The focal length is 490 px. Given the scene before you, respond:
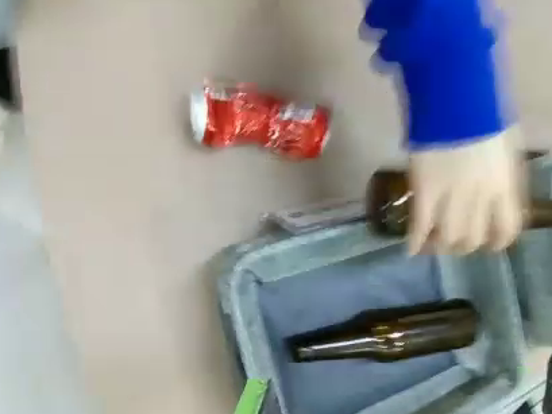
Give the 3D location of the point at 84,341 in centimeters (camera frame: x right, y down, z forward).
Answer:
(-17.2, 11.5, 40.0)

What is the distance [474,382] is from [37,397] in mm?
1134

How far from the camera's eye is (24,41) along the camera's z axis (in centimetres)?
41.0

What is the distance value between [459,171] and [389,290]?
0.207 meters

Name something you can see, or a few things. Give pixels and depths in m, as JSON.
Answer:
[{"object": "red crushed can", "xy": [262, 124], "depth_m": 0.430}]

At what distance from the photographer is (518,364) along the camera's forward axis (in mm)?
452

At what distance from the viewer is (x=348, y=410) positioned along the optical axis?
0.459 meters

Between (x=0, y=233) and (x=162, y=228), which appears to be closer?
(x=162, y=228)

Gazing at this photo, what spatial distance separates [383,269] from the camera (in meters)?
0.488

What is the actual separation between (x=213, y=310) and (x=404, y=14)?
0.973 feet

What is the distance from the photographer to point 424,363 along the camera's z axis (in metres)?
0.491

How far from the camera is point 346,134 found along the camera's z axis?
0.497 meters

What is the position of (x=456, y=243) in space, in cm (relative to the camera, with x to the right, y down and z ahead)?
(12.8, 2.5, 32.9)

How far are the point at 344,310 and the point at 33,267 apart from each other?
102.2 cm

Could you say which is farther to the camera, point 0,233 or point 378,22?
point 0,233

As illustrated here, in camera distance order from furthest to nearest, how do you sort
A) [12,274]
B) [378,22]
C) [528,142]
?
[12,274], [528,142], [378,22]

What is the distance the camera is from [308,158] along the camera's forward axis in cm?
45.6

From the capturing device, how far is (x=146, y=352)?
16.33 inches
